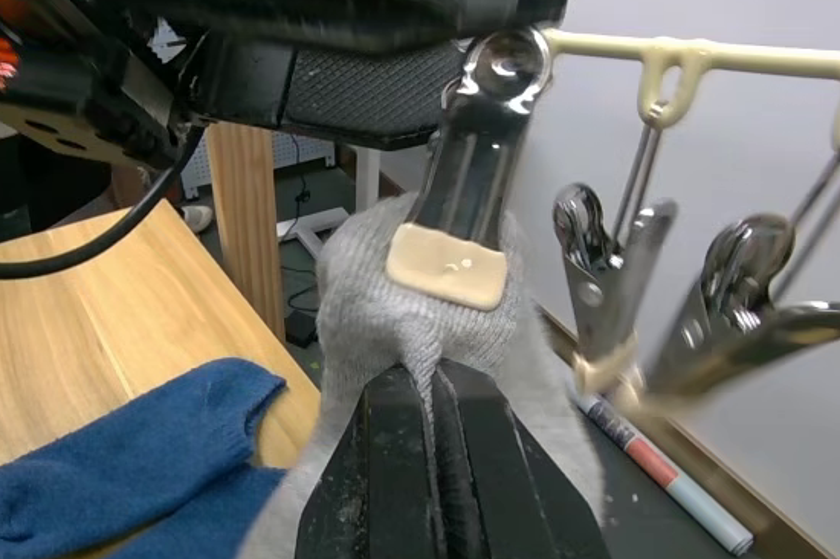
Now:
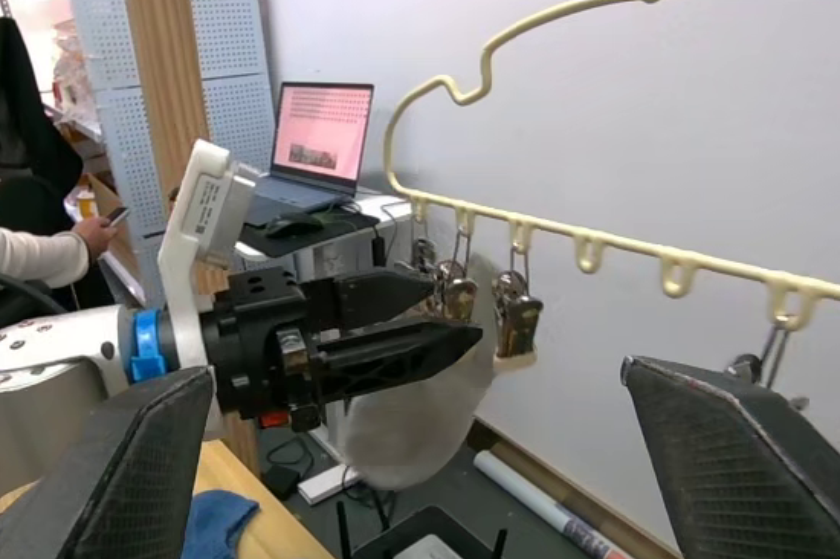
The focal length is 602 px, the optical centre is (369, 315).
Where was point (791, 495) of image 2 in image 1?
on the gripper
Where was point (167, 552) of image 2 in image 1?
on the gripper
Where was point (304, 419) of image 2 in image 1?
moved
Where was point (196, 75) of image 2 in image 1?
out of view
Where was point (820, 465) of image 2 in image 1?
on the gripper
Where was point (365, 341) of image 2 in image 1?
moved
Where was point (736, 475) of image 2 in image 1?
on the gripper
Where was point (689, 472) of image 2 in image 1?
on the gripper
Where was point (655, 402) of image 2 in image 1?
on the gripper
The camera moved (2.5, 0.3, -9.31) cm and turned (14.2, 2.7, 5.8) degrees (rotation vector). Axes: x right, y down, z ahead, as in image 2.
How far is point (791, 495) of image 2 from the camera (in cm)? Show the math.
In image 1: it moves with the camera, so can't triangulate
Depth by eye ≈ 6.5 cm
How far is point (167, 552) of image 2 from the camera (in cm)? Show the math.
In image 1: it moves with the camera, so can't triangulate
Depth by eye ≈ 8.2 cm
